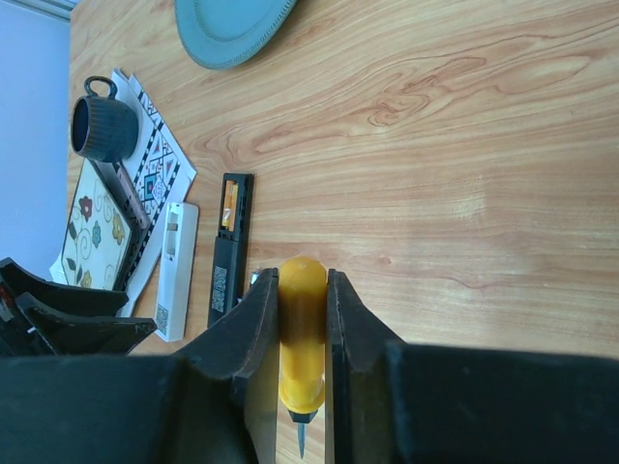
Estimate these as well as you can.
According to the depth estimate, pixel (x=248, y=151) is 38.3 cm from the camera.
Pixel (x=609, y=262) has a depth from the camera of 19.4 cm.
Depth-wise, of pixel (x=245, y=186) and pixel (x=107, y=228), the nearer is pixel (x=245, y=186).
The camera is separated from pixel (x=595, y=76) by 19.9 cm.
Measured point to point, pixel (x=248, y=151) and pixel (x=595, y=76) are 26.7 cm apart.
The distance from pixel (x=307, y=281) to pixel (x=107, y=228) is 53.4 cm.
